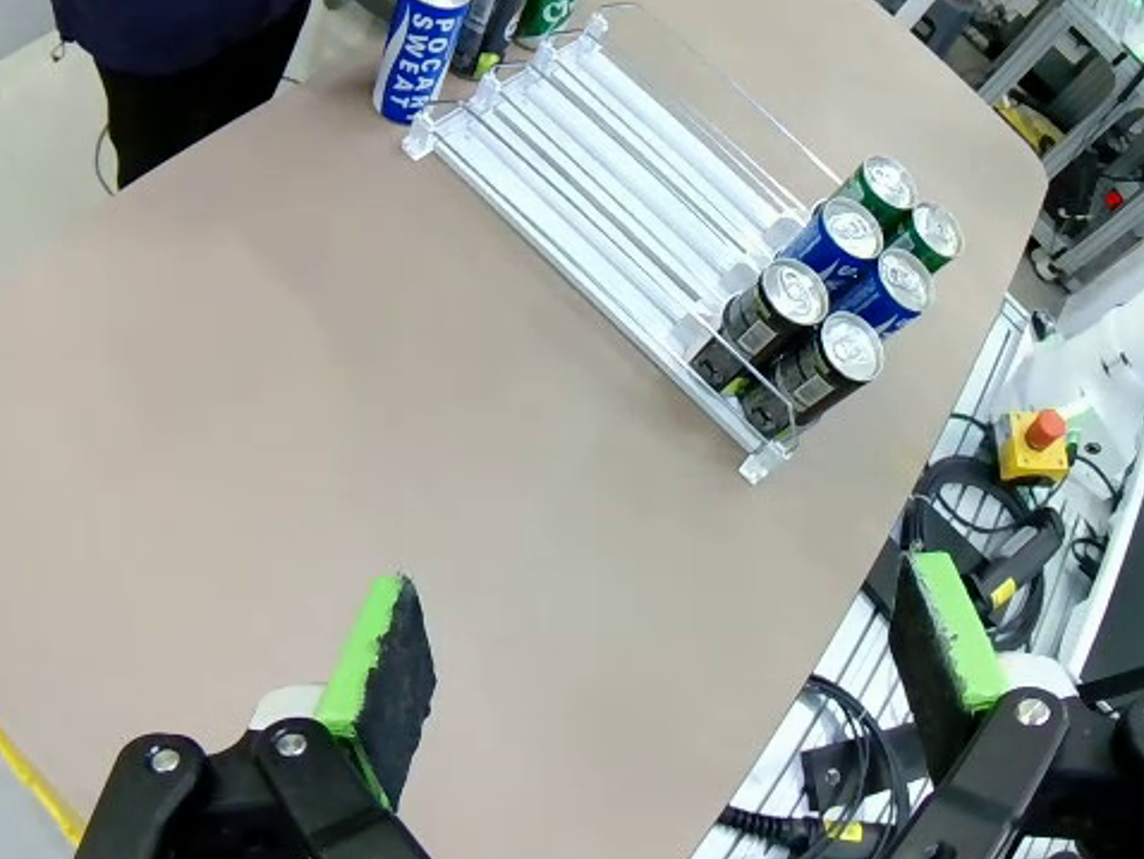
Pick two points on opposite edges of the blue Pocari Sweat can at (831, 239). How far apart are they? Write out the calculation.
True size ≈ 5.3 cm
Endpoints: (810, 222), (868, 268)
Size in the image = √((868 − 810)² + (268 − 222)²) = 74 px
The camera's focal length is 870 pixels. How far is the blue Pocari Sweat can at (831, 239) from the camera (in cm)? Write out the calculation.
Distance from the camera = focal length × true size ÷ size in the image = 870 × 5.3 ÷ 74 = 62.3 cm
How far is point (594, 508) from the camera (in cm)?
58.3
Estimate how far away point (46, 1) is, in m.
1.626
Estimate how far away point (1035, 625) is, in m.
0.855
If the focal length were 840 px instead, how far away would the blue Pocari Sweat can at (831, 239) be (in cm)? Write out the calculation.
Distance from the camera = focal length × true size ÷ size in the image = 840 × 5.3 ÷ 74 = 60.2 cm
